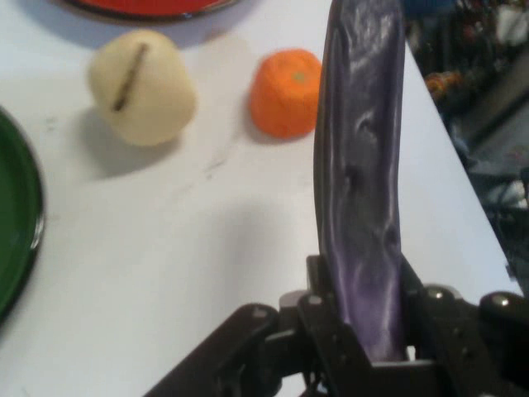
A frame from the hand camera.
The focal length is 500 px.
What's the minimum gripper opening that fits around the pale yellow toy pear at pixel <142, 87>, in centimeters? 6.4 cm
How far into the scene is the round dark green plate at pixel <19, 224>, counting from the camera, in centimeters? 33.3 cm
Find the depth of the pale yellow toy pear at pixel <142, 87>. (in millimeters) 315 mm
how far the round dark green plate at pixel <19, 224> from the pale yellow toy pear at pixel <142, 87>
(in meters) 0.123 m
